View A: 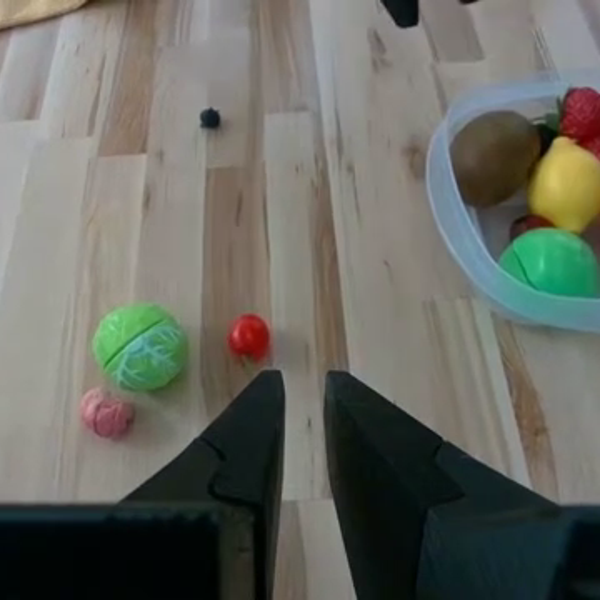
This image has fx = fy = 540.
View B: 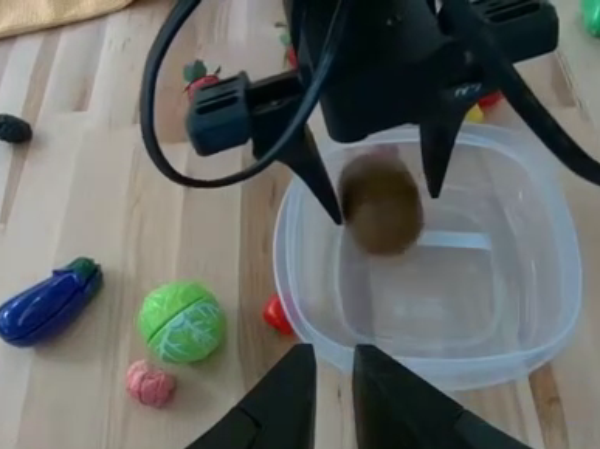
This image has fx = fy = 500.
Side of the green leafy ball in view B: left.
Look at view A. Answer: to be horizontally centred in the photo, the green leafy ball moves right.
